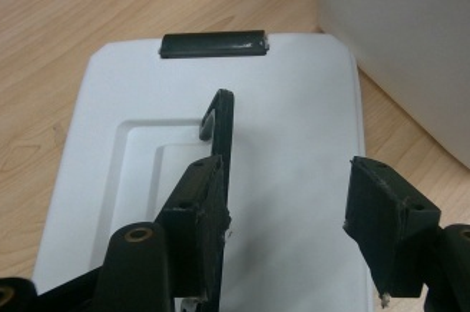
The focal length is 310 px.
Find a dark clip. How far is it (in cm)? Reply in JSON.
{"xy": [212, 45], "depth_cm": 19.5}
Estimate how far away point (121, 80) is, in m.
0.197
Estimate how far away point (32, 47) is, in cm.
25.0
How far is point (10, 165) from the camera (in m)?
0.218
